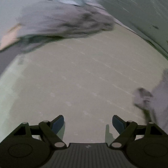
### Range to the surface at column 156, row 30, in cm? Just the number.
32.0

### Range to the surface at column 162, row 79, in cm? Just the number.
27.6

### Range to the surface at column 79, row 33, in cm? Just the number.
28.7

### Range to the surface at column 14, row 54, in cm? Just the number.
22.5

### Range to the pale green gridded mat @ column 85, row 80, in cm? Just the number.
21.7

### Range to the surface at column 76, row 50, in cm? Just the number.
25.6

